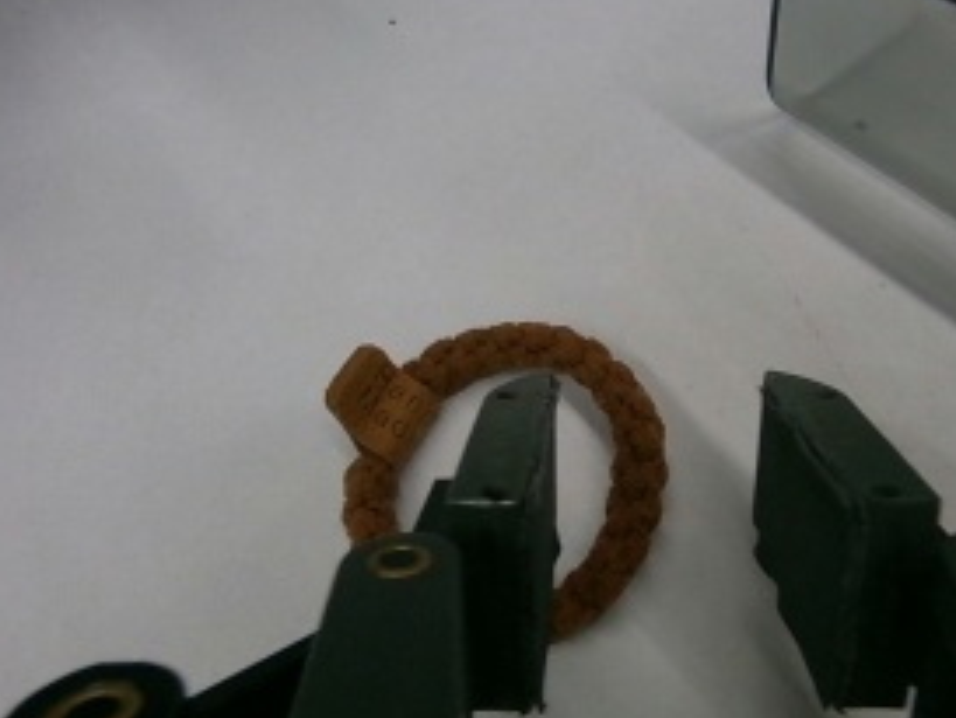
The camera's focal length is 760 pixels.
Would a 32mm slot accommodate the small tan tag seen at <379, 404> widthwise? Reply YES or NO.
YES
